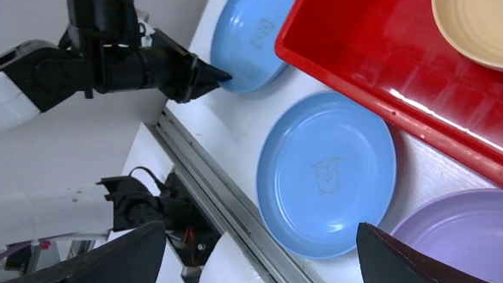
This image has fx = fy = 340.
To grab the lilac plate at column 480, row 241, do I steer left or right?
right
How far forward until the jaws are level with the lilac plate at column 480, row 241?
7.3 cm
